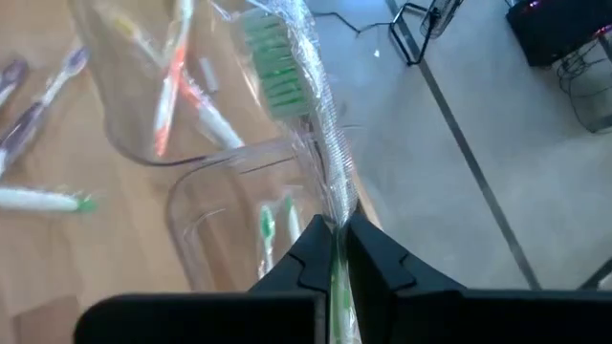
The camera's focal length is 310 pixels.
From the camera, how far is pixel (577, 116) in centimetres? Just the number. 216.2
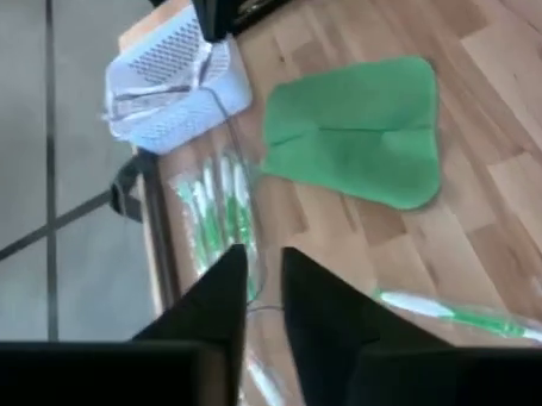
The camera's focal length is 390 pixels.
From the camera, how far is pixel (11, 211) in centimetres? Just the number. 215.0
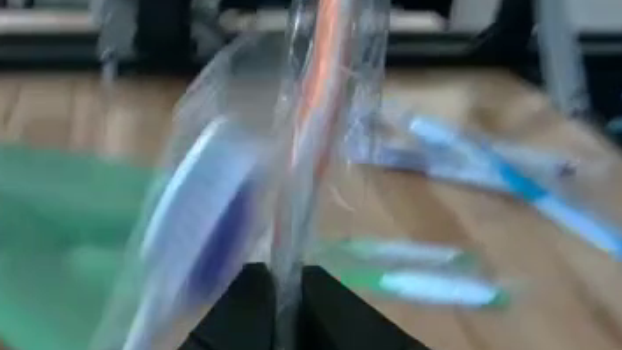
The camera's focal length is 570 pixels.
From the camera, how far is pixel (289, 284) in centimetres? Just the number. 9.8
